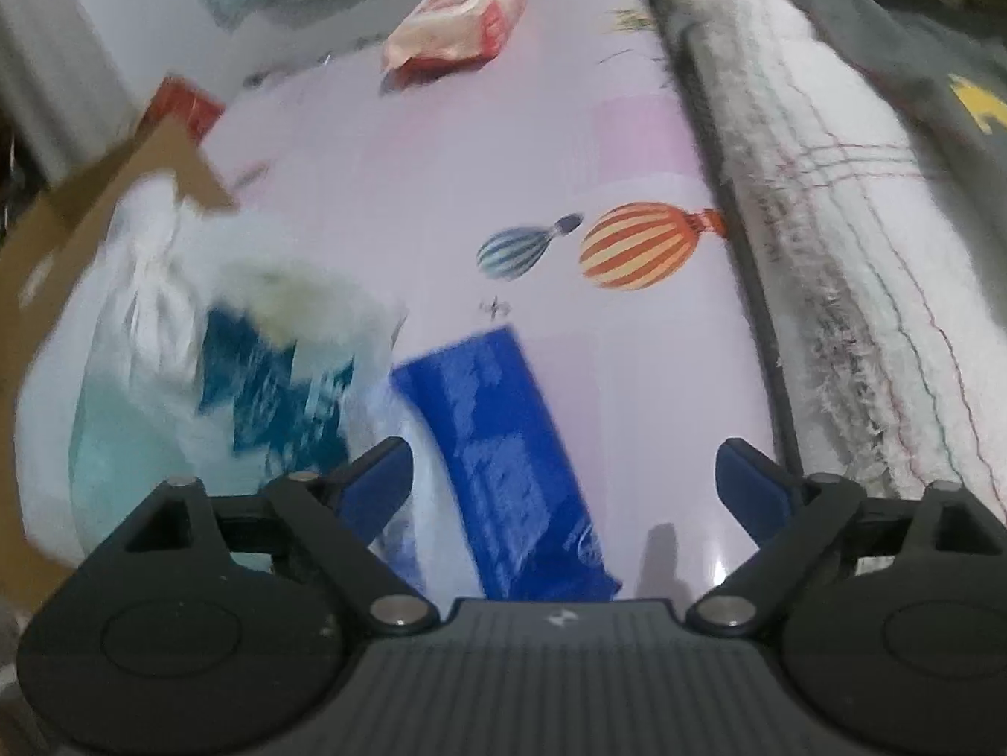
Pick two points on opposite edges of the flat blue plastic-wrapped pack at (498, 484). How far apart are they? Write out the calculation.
True span ≈ 4.8 cm
Endpoints: (457, 502), (566, 456)
Span in the image = sqrt((566 - 457)^2 + (502 - 456)^2) = 118 px
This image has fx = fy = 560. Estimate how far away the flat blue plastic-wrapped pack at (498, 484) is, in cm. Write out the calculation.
Distance from the camera = focal length * true span / span in the image = 560 * 4.8 / 118 = 22.8 cm
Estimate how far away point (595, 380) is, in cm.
25.2
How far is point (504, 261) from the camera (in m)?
0.311
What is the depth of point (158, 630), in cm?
4.5
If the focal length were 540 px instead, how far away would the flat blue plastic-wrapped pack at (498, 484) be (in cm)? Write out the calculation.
Distance from the camera = focal length * true span / span in the image = 540 * 4.8 / 118 = 22.0 cm
